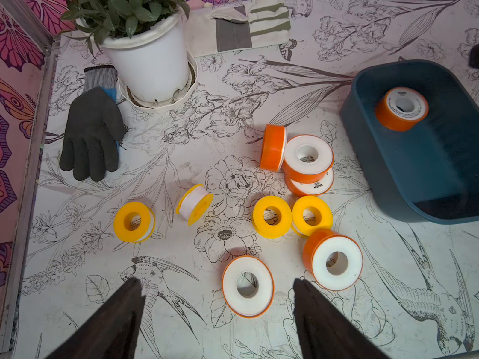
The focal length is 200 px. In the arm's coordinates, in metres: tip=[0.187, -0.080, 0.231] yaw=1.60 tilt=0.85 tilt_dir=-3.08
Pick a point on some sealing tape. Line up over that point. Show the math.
Sealing tape: pixel (337, 274)
Going straight down, the gripper lands at: (224, 272)
Gap right in the picture ≈ 0.151 m
Gap up in the picture ≈ -0.003 m
Picture right, in the arm's axes = (cos(yaw), sin(yaw)) = (cos(1.60), sin(1.60)) = (-0.029, 1.000)
Picture up, in the arm's axes = (-sin(yaw), cos(yaw)) = (-1.000, -0.029)
Move = gap right × picture right + gap up × picture up = 0.151 × (-0.029, 1.000) + (-0.003) × (-1.000, -0.029) = (-0.001, 0.151) m
New position = tip + move = (0.187, -0.080) + (-0.001, 0.151) = (0.186, 0.071) m
Length of the move = √((-0.001)² + 0.151²) = 0.151 m
Already lined up (within 0.02 m)? 0.151 ≥ 0.02, so no
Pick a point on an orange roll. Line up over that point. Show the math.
Orange roll: pixel (275, 132)
Going straight down, the gripper lands at: (224, 272)
Gap right in the picture ≈ 0.081 m
Gap up in the picture ≈ 0.187 m
Picture right, in the arm's axes = (cos(yaw), sin(yaw)) = (cos(1.60), sin(1.60)) = (-0.029, 1.000)
Picture up, in the arm's axes = (-sin(yaw), cos(yaw)) = (-1.000, -0.029)
Move = gap right × picture right + gap up × picture up = 0.081 × (-0.029, 1.000) + 0.187 × (-1.000, -0.029) = (-0.189, 0.076) m
New position = tip + move = (0.187, -0.080) + (-0.189, 0.076) = (-0.002, -0.004) m
Length of the move = √((-0.189)² + 0.076²) = 0.204 m
Already lined up (within 0.02 m)? 0.204 ≥ 0.02, so no
